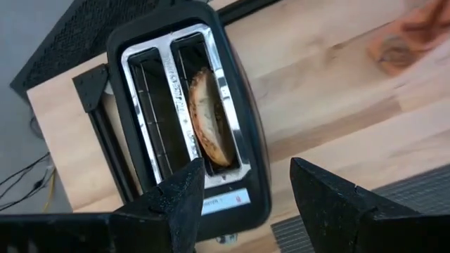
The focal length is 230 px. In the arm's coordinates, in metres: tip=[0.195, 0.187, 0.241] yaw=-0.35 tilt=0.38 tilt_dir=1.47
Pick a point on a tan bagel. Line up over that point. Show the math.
Tan bagel: at (209, 115)
Going straight down, the gripper lands at: (249, 153)
Offset right in the picture ≈ -0.034 m
Offset up in the picture ≈ 0.032 m
Picture right, in the arm's axes = (cos(yaw), sin(yaw)) = (cos(-0.35), sin(-0.35)) = (0.939, -0.343)
Picture up, in the arm's axes = (-sin(yaw), cos(yaw)) = (0.343, 0.939)
Move = offset right × picture right + offset up × picture up = -0.034 × (0.939, -0.343) + 0.032 × (0.343, 0.939) = (-0.021, 0.042) m
New position = tip + move = (0.195, 0.187) + (-0.021, 0.042) = (0.174, 0.229) m
Length of the move = √((-0.021)² + 0.042²) = 0.047 m
Lined up to begin with (within 0.02 m)? 0.047 ≥ 0.02, so no
